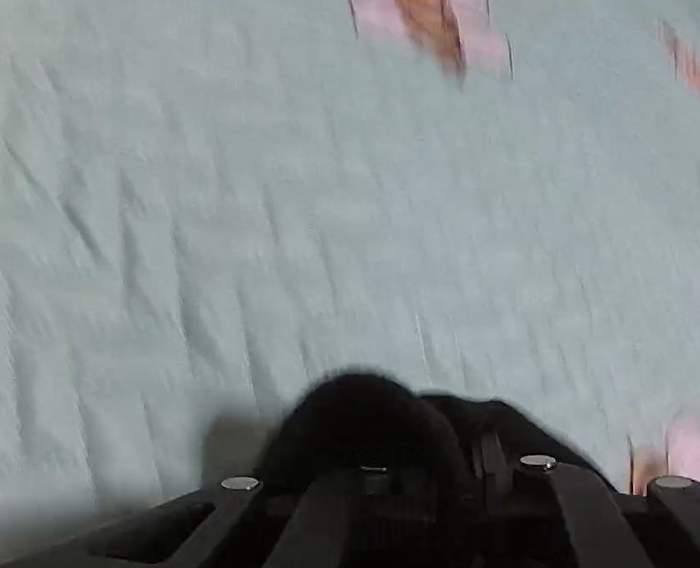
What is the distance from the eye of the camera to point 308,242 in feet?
0.61

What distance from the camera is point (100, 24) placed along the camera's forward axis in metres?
0.17

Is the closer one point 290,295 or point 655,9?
point 290,295

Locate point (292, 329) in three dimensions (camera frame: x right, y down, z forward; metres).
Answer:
(-0.016, 0.012, 0.171)

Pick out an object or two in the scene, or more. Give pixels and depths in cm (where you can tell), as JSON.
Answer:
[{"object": "black garment", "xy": [359, 413]}, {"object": "bedspread", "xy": [132, 95], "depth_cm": 16.9}]

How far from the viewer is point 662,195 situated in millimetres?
369

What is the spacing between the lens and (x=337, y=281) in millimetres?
187

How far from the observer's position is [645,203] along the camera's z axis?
34.4 centimetres

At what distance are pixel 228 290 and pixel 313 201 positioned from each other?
0.04 m

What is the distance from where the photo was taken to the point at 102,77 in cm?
16.4

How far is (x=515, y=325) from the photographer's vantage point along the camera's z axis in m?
0.23

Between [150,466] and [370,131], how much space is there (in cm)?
14.1

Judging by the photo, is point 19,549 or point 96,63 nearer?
point 19,549

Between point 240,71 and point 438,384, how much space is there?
4.73 inches

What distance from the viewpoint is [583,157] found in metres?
0.32

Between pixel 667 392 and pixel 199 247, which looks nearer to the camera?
pixel 199 247

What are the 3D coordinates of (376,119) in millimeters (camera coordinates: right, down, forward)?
(9, -61, 227)

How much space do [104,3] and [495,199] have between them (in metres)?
0.17
